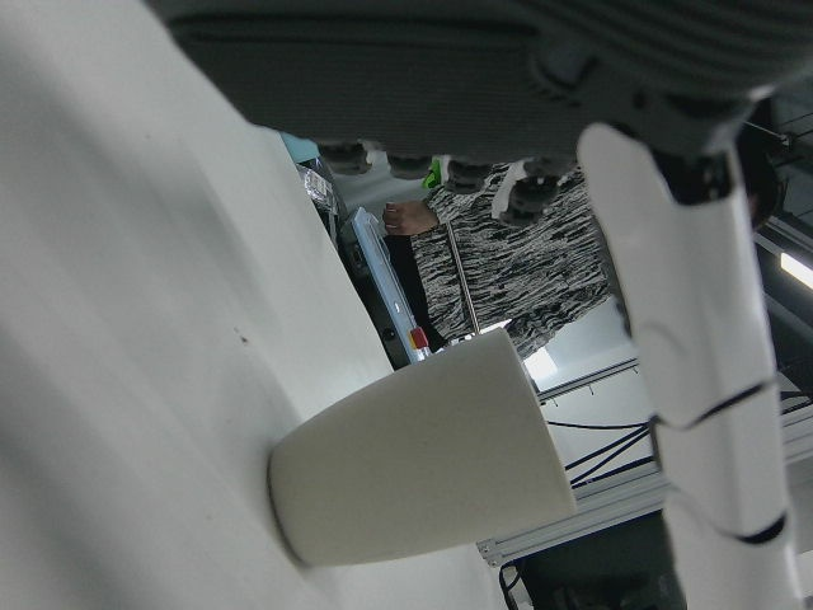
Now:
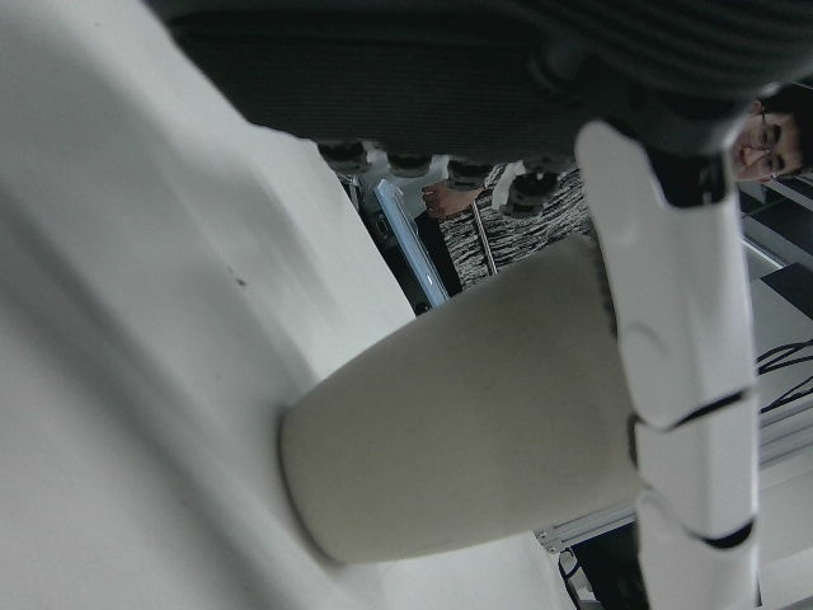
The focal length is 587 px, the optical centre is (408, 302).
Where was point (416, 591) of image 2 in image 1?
[365, 592]
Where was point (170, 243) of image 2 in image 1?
[196, 316]
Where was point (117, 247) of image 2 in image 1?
[165, 327]
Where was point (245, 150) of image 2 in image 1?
[247, 215]
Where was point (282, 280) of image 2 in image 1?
[273, 331]
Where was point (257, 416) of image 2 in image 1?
[253, 451]
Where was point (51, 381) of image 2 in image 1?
[133, 436]
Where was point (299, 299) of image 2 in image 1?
[285, 345]
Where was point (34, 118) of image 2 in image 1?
[114, 236]
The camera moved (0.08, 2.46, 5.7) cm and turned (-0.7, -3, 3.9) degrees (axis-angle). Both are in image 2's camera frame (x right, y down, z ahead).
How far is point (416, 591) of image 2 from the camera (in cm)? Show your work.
Same point in image 1: (365, 592)
Lens distortion: small
With the camera's turn undone = (365, 592) rotated by (0.7, 3, -3.9) degrees = (415, 584)
Shift in y = 584 - 591 = -7 px, too small to triangulate
Depth ≈ 23.6 cm
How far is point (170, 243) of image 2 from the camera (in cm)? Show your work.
Same point in image 1: (196, 316)
Lens distortion: small
With the camera's turn undone = (196, 316) rotated by (0.7, 3, -3.9) degrees = (231, 322)
Shift in y = 322 - 243 = 79 px
Pixels from centre = 322 - 302 = 20 px
Depth = (focal length × move down - pixels from centre × move ahead) / shift = (587 × 2.46 - 20 × 5.7) / 79 = (1444.02 - 114) / 79 = 1330.02 / 79 = 16.8 cm
